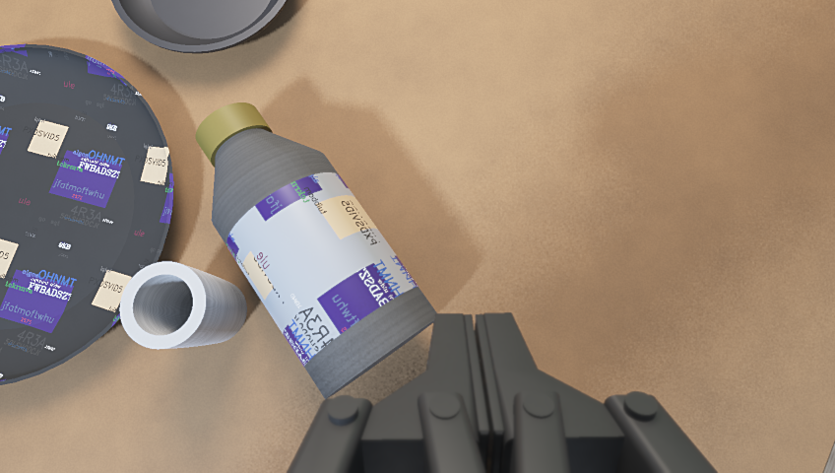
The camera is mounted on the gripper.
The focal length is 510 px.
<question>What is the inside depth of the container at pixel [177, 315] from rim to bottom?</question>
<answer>0.047 m.</answer>
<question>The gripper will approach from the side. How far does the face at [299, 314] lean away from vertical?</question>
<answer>58°.</answer>
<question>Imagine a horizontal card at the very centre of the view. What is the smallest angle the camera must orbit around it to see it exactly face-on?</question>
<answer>11°.</answer>
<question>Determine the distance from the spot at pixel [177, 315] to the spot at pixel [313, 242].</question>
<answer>0.083 m.</answer>
